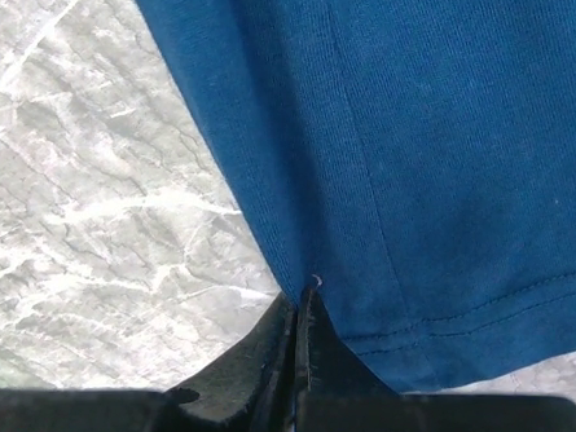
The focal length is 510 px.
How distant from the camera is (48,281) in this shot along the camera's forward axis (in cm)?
16.8

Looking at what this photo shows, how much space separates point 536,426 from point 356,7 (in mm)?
106

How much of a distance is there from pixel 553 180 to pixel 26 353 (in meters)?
0.183

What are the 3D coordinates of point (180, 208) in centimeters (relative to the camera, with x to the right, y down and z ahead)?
(-3.1, -0.2, 15.1)

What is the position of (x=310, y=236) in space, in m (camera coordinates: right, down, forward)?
(0.006, 0.006, 0.146)

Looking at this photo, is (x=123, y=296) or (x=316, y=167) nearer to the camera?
(x=316, y=167)

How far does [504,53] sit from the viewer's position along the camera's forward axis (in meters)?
0.120

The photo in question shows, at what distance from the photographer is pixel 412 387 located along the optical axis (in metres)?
0.172

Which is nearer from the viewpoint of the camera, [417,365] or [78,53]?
[78,53]

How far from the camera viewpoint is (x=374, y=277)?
15.2 centimetres

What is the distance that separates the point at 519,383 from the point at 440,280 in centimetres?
6.0

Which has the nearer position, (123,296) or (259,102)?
(259,102)

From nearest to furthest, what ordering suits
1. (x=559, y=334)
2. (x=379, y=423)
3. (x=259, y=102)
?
(x=379, y=423) → (x=259, y=102) → (x=559, y=334)

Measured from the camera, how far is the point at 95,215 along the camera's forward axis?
0.154m

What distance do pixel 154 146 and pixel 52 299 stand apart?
6.9cm

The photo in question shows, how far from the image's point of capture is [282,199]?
13.8 cm

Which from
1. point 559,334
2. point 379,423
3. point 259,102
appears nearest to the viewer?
point 379,423

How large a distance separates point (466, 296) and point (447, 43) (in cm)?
7.6

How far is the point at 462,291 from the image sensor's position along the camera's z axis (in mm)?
153

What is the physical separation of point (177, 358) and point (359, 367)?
0.357ft

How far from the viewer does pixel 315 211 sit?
0.143 meters

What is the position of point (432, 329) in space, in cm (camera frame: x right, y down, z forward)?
(4.7, 3.6, 16.0)

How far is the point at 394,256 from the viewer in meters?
0.149
